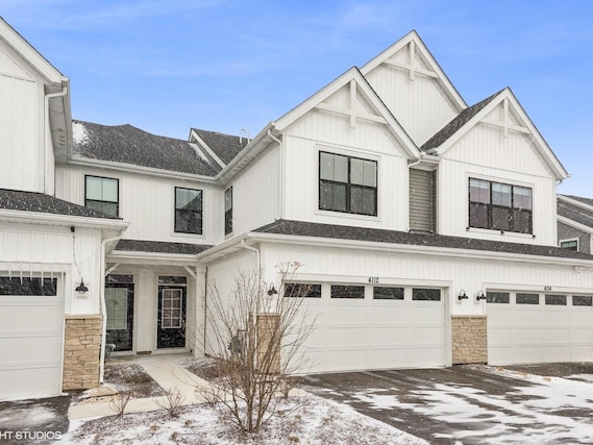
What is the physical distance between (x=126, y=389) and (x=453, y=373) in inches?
285

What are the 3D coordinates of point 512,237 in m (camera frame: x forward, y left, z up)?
(15.98, -6.66, -0.45)

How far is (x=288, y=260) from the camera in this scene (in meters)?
11.5

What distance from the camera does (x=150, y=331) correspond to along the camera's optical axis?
1587cm

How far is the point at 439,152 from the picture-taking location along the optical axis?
15.0m

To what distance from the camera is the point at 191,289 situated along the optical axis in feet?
54.0

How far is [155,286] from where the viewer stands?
52.8 ft

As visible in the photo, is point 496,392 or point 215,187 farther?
point 215,187

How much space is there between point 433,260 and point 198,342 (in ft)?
23.6

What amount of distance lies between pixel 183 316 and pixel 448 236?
8484 mm

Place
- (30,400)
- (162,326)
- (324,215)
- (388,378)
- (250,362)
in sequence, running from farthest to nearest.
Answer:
(162,326) → (324,215) → (388,378) → (30,400) → (250,362)

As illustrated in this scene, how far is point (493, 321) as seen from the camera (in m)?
14.1

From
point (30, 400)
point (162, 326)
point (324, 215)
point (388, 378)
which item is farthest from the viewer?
point (162, 326)

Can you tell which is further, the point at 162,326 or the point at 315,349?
the point at 162,326

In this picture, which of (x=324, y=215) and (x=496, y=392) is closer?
(x=496, y=392)

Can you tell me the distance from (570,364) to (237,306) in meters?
9.71

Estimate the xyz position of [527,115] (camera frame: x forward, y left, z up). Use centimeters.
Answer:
(1660, -742, 345)

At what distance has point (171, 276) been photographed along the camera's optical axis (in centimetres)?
1647

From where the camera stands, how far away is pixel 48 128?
36.9 ft

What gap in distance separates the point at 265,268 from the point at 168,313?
20.7 ft

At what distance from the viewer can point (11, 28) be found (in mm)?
10492

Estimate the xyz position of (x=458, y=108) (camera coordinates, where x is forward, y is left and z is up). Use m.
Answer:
(17.63, -5.49, 3.86)

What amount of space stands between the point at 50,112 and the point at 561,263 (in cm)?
1385
